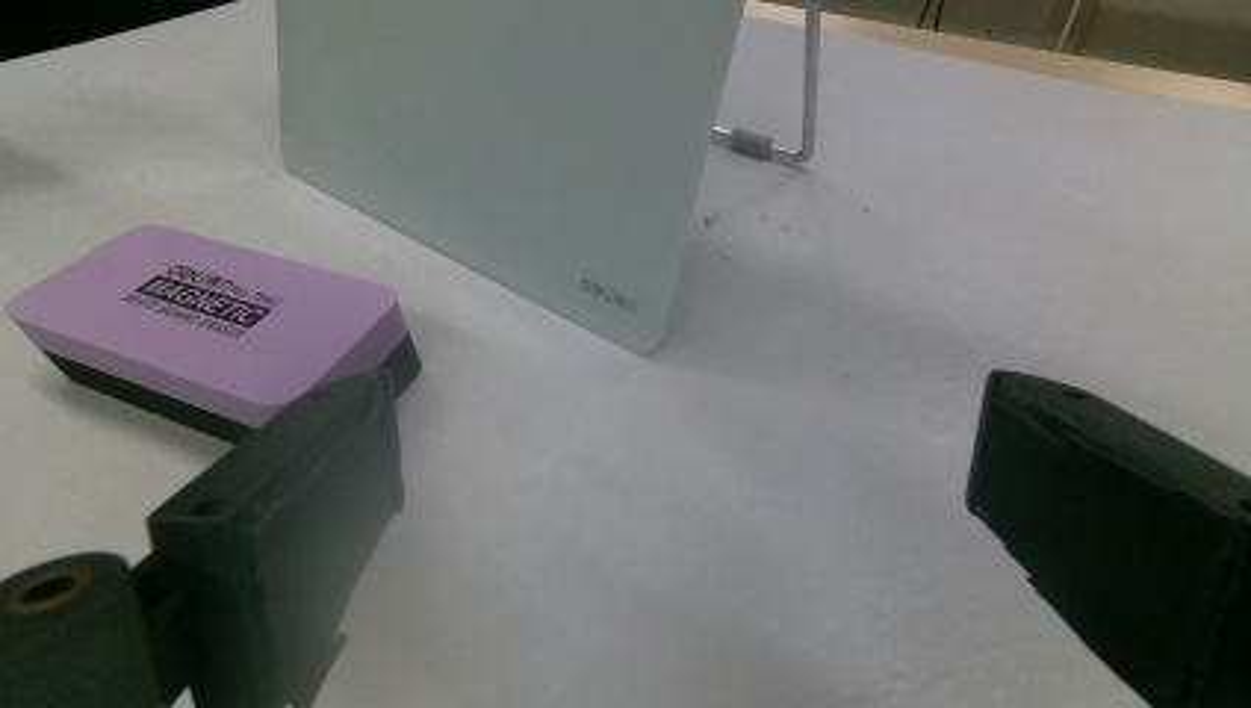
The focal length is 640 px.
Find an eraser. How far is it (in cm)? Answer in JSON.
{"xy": [202, 328], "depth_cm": 17.0}
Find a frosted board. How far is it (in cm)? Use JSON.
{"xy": [503, 122], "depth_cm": 20.5}
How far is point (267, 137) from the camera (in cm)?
31.5
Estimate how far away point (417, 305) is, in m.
0.219
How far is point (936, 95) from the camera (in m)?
0.328
